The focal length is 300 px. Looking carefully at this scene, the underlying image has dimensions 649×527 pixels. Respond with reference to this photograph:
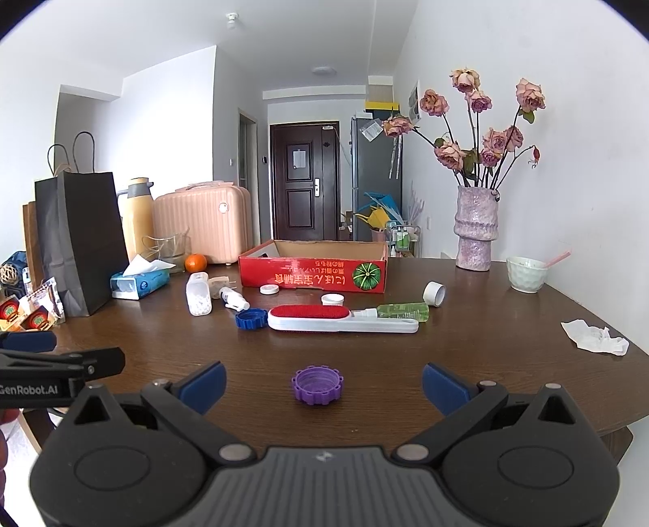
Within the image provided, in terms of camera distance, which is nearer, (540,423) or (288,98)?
(540,423)

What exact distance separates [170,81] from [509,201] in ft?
11.439

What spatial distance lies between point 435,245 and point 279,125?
3.952 m

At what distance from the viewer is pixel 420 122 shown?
6.808 feet

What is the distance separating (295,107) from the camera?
172.21 inches

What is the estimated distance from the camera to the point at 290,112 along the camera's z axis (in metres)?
4.422

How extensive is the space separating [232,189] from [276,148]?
4.512 meters

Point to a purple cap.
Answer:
[317,384]

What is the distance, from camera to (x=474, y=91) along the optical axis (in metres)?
0.521

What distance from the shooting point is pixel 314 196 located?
495.1 cm

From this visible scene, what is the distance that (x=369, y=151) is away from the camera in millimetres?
3064

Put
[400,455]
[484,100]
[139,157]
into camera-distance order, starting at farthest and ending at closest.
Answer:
[139,157] > [484,100] > [400,455]

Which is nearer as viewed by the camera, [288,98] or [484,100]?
[484,100]

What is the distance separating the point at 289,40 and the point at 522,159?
9.880ft

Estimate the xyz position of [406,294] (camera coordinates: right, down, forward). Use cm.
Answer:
(17.0, 0.3, 61.8)

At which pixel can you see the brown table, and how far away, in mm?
(467, 349), 400 mm

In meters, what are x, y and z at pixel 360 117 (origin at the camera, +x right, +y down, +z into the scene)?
(0.388, -1.952, 2.940)

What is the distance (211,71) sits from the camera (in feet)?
7.847

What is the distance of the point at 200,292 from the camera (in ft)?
1.697
